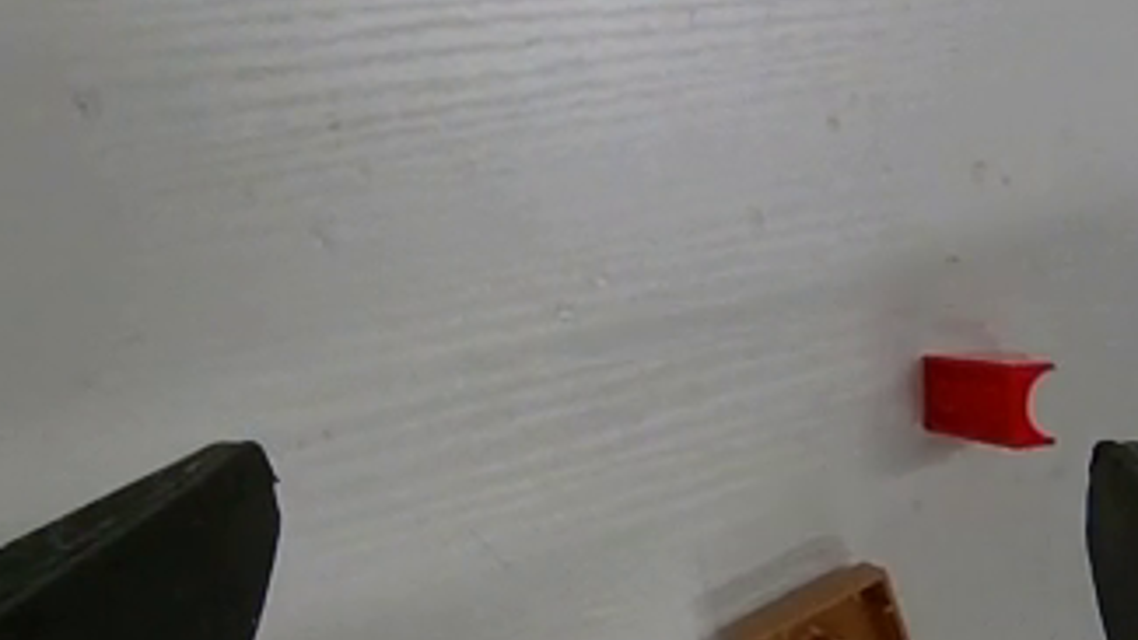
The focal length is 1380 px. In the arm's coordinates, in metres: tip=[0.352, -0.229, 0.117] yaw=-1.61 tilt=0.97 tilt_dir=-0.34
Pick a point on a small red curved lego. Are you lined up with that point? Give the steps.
Small red curved lego: pixel (975, 393)
Where the gripper would land, going straight down: (463, 426)
Gap right in the image: about 0.096 m
Gap up in the image: about 0.005 m
Image right, in the arm's axes = (cos(yaw), sin(yaw)) = (cos(-1.61), sin(-1.61)) = (-0.039, -0.999)
Image up, in the arm's axes = (-sin(yaw), cos(yaw)) = (0.999, -0.039)
Move = gap right * image right + gap up * image up = 0.096 * (-0.039, -0.999) + 0.005 * (0.999, -0.039) = (0.001, -0.096) m
Goal = tip + move = (0.352, -0.229) + (0.001, -0.096) = (0.353, -0.325) m
Length of the move = sqrt(0.001^2 + (-0.096)^2) = 0.096 m
Lined up (within 0.02 m)? 0.096 >= 0.02, so no
